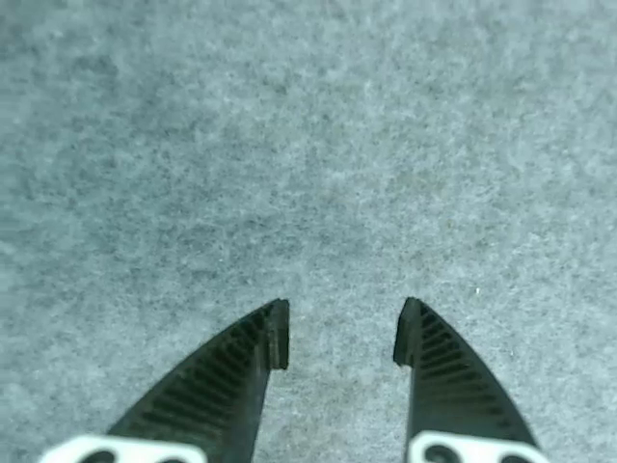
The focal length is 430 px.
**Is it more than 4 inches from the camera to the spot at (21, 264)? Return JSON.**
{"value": true}

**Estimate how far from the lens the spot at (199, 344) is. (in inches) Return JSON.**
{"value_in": 5.9}

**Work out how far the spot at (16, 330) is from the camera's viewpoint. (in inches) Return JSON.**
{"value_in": 5.8}

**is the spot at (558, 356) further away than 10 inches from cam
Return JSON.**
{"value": false}

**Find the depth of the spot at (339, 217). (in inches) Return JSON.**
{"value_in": 5.6}

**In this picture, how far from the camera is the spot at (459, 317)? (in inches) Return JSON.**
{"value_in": 5.9}

